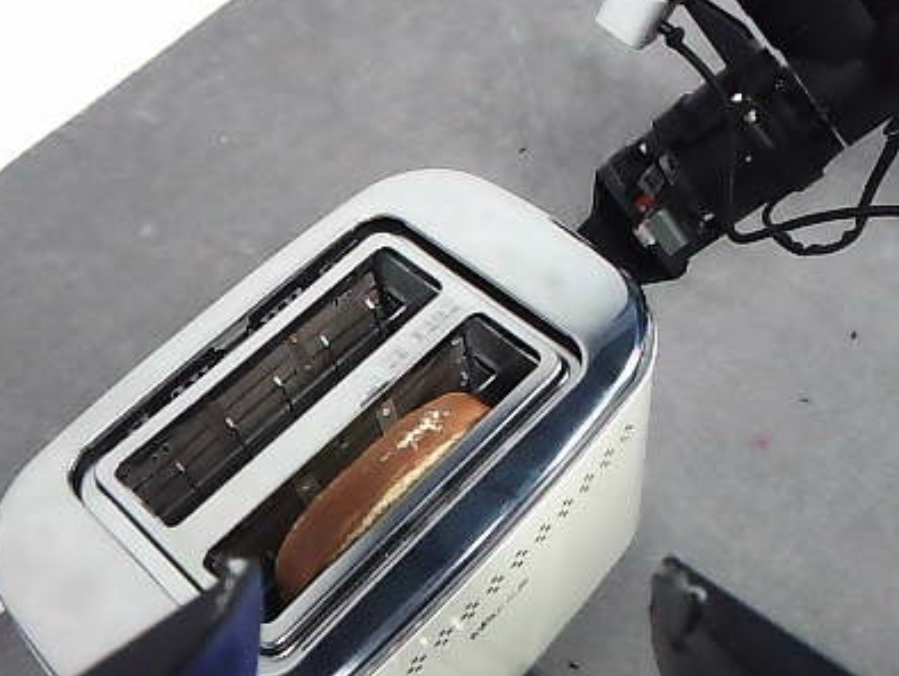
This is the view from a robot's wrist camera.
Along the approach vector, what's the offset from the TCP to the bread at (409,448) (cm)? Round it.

22 centimetres

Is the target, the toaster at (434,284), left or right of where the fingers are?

Left

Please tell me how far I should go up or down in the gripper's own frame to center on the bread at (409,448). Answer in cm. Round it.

Down by 8 centimetres

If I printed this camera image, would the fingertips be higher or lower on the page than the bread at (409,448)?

Lower

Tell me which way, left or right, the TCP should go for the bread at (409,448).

Left

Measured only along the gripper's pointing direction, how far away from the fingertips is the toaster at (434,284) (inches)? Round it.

11 inches

